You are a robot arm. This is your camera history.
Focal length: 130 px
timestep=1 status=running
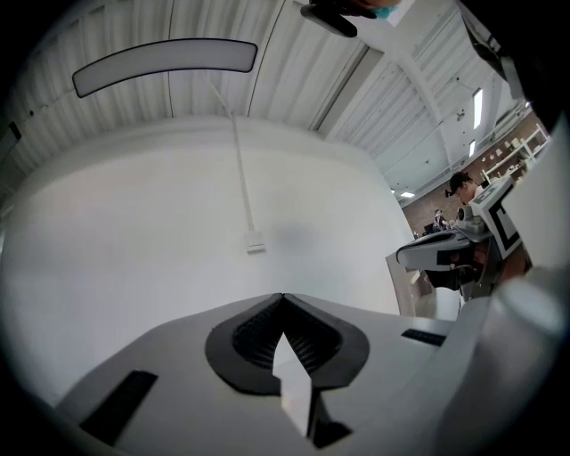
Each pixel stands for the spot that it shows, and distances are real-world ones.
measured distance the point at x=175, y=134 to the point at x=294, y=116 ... 111.8cm
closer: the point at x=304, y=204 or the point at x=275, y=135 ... the point at x=304, y=204
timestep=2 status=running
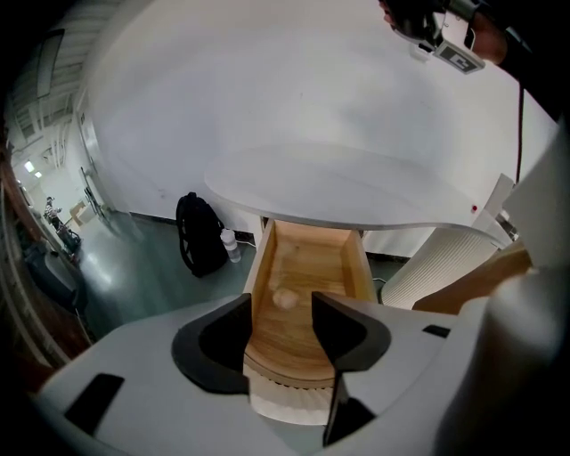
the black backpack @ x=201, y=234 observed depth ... 82.8cm
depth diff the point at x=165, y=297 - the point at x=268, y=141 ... 21.8cm
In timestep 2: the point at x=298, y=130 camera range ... 53.6cm
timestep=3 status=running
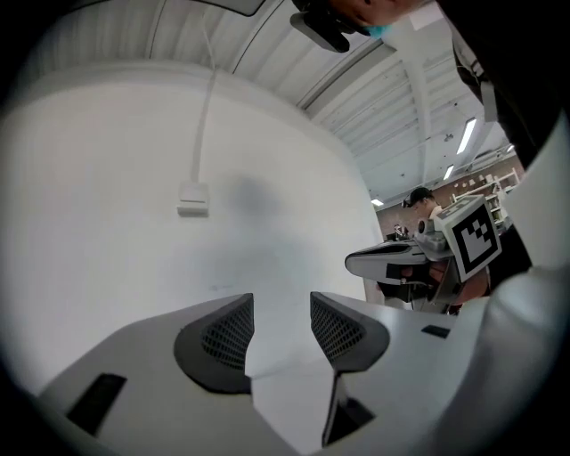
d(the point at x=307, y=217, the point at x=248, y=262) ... 37.4cm
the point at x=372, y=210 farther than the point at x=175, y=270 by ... 123.4cm
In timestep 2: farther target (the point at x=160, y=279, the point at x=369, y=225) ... the point at x=160, y=279
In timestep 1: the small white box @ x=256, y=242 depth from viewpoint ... 58.0cm
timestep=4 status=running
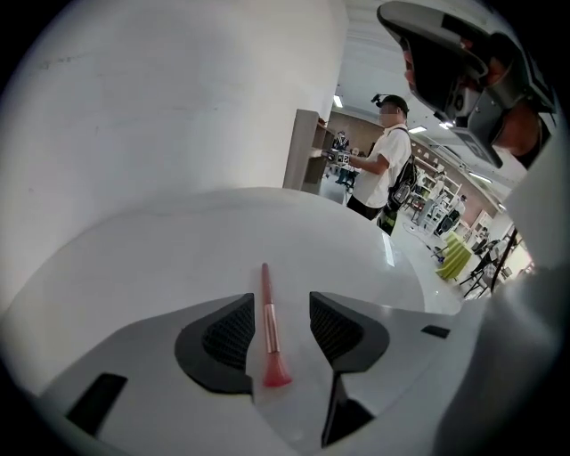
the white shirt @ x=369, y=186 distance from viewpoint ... 76.9cm
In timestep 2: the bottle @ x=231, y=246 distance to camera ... 88.6cm
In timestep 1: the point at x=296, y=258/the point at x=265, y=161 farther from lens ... the point at x=265, y=161
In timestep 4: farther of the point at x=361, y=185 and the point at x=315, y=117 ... the point at x=361, y=185
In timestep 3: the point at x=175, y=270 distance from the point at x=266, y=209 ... 36.3cm
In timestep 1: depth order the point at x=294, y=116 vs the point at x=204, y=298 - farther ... the point at x=294, y=116
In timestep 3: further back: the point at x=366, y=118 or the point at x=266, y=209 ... the point at x=366, y=118
